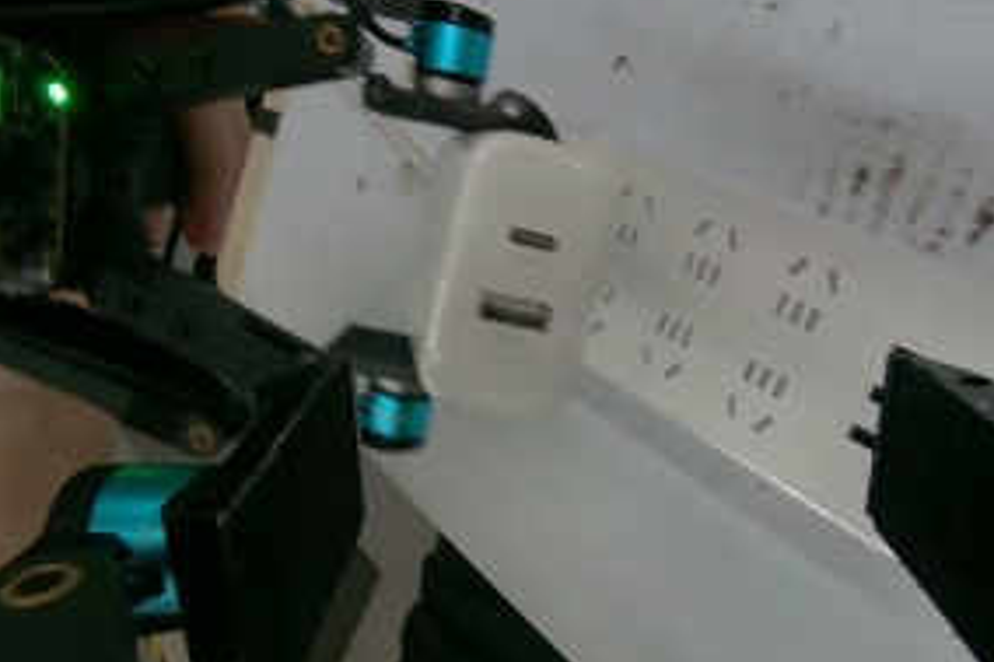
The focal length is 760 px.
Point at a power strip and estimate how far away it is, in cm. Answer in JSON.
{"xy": [757, 302], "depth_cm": 26.9}
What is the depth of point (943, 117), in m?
0.259
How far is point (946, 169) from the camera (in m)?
0.257
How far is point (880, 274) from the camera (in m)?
0.242
